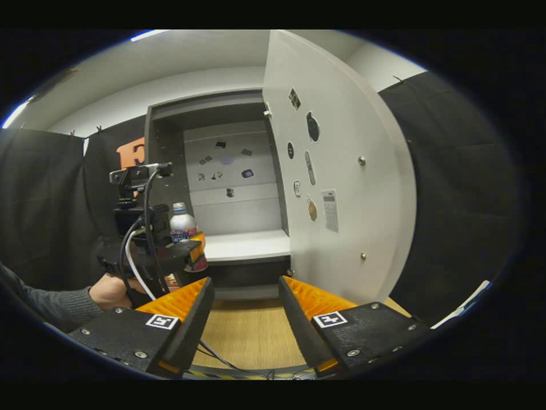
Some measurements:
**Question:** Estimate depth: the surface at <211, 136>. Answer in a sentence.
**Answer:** The surface at <211, 136> appears at a camera distance of 80.6 centimeters.

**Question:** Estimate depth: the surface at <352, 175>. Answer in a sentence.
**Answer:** The surface at <352, 175> appears at a camera distance of 15.4 centimeters.

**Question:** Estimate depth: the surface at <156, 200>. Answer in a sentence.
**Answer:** The surface at <156, 200> appears at a camera distance of 48.4 centimeters.

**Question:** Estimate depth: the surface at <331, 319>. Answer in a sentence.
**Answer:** The surface at <331, 319> appears at a camera distance of 7.3 centimeters.

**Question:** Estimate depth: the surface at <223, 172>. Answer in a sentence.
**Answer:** The surface at <223, 172> appears at a camera distance of 84.2 centimeters.

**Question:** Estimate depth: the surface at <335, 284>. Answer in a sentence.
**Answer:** The surface at <335, 284> appears at a camera distance of 20.9 centimeters.

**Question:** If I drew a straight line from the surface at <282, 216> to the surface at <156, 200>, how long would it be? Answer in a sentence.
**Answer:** A string stretched from the surface at <282, 216> to the surface at <156, 200> would measure 56.8 centimeters.

